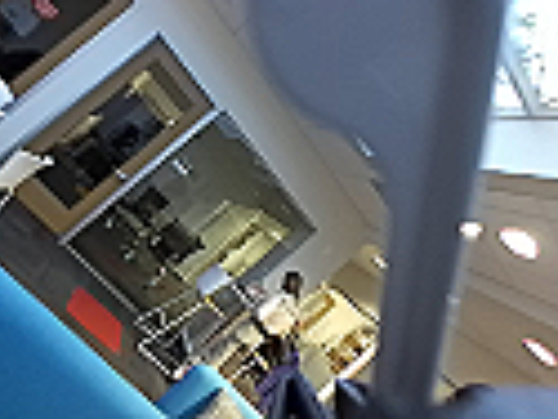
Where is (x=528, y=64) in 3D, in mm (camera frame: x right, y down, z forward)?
(1555, -908, 2690)

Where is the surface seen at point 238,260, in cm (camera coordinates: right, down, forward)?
(-52.1, 65.9, 510.2)

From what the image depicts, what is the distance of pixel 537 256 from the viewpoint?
9.597 ft

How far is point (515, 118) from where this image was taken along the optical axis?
9.857ft

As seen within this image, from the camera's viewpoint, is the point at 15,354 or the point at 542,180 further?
the point at 542,180

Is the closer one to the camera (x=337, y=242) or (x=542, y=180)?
(x=542, y=180)

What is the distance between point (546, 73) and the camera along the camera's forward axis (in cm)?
263.2

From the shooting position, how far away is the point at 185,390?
2225 mm

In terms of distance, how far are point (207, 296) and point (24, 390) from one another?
3.192 metres

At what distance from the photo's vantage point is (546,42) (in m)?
2.518

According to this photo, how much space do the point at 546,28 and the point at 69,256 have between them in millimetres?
4314

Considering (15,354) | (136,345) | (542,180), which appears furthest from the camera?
(136,345)

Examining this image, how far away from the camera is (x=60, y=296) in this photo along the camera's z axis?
3230mm

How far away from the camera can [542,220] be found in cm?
266.7

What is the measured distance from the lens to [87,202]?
425.4 cm

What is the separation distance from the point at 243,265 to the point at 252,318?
3.697 ft

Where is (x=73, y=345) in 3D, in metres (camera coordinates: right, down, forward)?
(-0.632, 0.420, 1.169)

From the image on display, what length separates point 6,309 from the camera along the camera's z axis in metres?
1.062

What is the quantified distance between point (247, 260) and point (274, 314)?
1183mm

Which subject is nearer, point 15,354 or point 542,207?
point 15,354

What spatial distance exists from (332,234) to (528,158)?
2890 mm

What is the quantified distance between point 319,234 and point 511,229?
253.7 cm

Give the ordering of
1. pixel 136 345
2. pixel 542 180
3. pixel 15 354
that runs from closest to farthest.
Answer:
pixel 15 354 < pixel 542 180 < pixel 136 345
